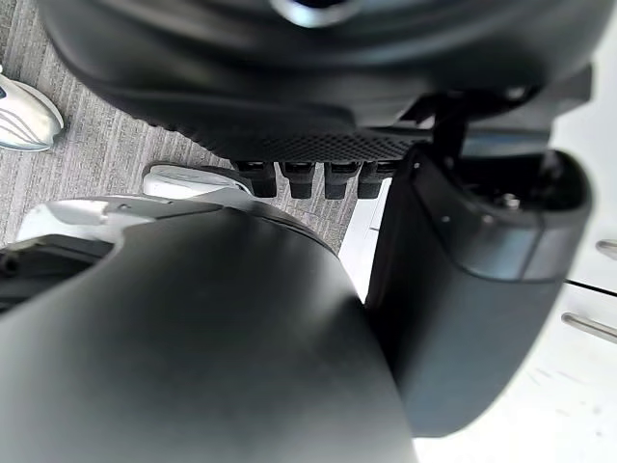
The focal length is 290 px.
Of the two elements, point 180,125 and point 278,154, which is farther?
point 278,154

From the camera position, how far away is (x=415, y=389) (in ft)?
0.202

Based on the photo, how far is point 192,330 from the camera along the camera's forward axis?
0.049 metres

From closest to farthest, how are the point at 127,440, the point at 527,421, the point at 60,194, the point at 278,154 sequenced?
the point at 127,440
the point at 278,154
the point at 527,421
the point at 60,194

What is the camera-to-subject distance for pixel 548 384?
0.771ft

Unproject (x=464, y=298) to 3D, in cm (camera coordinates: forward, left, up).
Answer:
(5.1, -2.5, -0.9)

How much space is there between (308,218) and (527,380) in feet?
1.554

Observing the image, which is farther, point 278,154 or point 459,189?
point 278,154

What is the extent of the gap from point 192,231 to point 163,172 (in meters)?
0.536

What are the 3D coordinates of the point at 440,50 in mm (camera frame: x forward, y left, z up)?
(41, -17, 29)

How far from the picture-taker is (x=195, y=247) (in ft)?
0.225

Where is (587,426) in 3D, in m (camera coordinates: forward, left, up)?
(0.204, -0.191, -0.131)

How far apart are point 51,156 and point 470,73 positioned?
65.9cm

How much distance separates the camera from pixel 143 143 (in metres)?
0.509

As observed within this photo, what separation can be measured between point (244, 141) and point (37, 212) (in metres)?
0.065

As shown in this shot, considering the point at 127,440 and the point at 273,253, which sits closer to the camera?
the point at 127,440

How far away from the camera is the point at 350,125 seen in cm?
6.1

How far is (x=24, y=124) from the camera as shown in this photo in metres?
0.447

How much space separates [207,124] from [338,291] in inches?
1.95

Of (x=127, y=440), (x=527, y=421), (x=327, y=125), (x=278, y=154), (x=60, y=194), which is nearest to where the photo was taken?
(x=127, y=440)

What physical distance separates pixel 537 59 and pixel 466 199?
2.3cm

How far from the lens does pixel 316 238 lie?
0.356ft

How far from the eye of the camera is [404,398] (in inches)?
2.47
